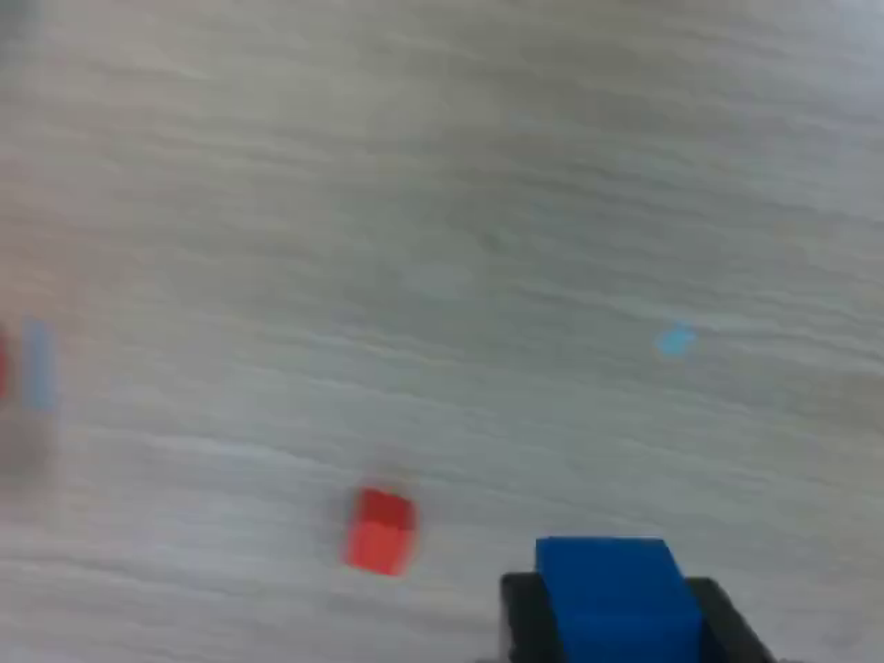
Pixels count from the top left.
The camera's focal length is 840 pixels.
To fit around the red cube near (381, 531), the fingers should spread 3 centimetres.
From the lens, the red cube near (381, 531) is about 37 centimetres away.
